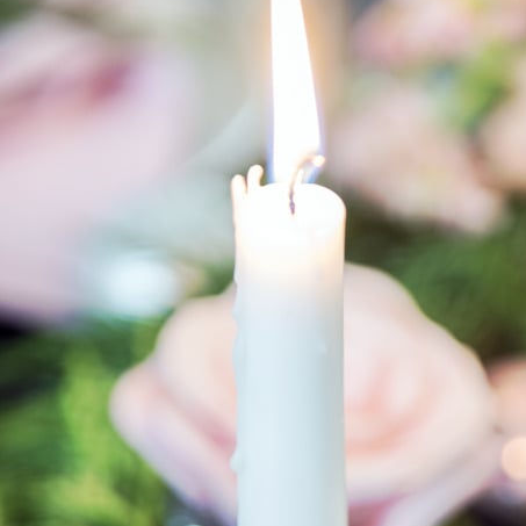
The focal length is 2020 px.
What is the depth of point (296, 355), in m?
0.37
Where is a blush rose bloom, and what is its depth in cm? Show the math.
Location: (383, 415)
Endpoints: (115, 393), (490, 429)
Size in pixels = √((490 − 115)² + (429 − 393)²) = 377 px
Real size ≈ 8.6 cm
Distance = focal length × real size ÷ size in pixels = 2020 × 8.6 ÷ 377 = 46.1 cm
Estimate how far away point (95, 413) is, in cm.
56.2
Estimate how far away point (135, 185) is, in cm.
69.9
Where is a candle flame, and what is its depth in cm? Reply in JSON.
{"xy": [289, 77], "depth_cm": 37.2}
